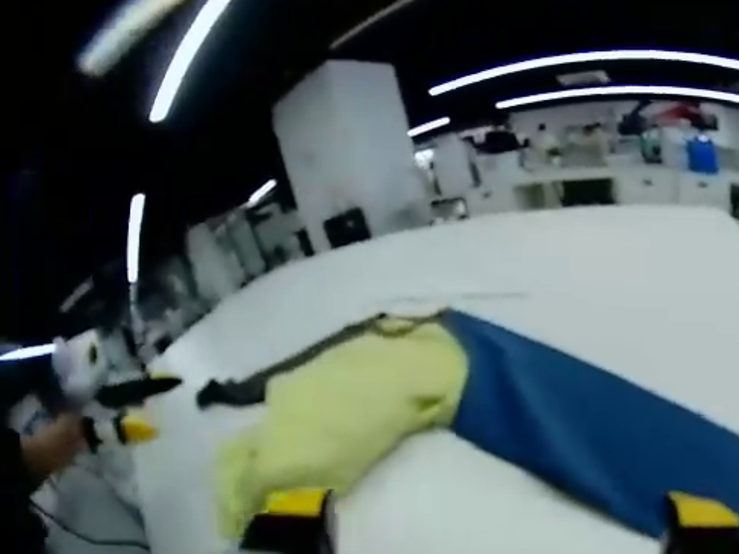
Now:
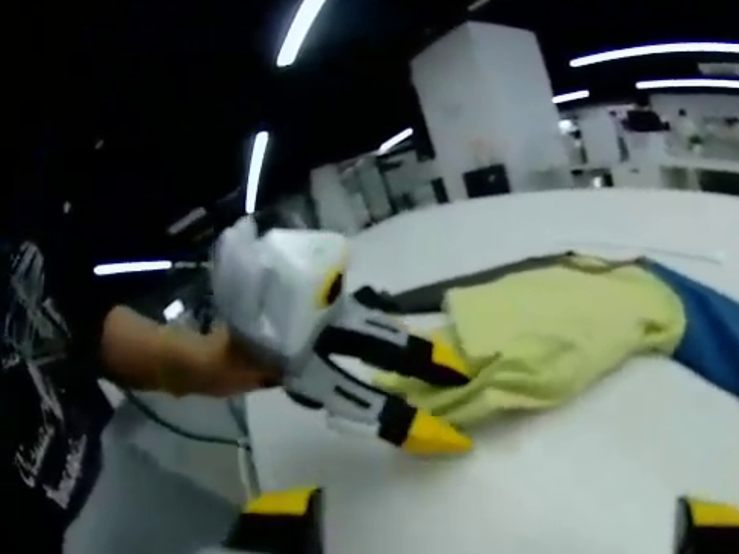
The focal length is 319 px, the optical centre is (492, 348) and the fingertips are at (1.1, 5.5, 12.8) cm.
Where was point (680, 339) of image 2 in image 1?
[457, 408]
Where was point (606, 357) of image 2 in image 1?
[373, 444]
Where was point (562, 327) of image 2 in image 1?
[343, 412]
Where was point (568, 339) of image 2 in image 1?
[340, 427]
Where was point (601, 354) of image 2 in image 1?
[367, 441]
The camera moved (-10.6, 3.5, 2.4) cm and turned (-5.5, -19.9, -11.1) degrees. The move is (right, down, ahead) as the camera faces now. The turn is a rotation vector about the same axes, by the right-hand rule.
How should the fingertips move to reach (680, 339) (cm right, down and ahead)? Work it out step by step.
Same point in image 1: (457, 408)
Lens distortion: too large to triangulate
Estimated depth ~ 24.2 cm
Right of the camera ~ 16.3 cm
Down from the camera ~ -0.8 cm
Offset = (right, down, depth) - fingertips = (16.3, -0.8, 24.2) - (1.1, 5.5, 12.8) = (15.2, -6.3, 11.4) cm
Between the fingers? no
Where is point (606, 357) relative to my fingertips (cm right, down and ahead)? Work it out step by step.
Same point in image 1: (373, 444)
Lens distortion: too large to triangulate
Estimated depth ~ 23.5 cm
Right of the camera ~ 8.8 cm
Down from the camera ~ 0.7 cm
Offset = (right, down, depth) - fingertips = (8.8, 0.7, 23.5) - (1.1, 5.5, 12.8) = (7.7, -4.8, 10.7) cm
Between the fingers? no
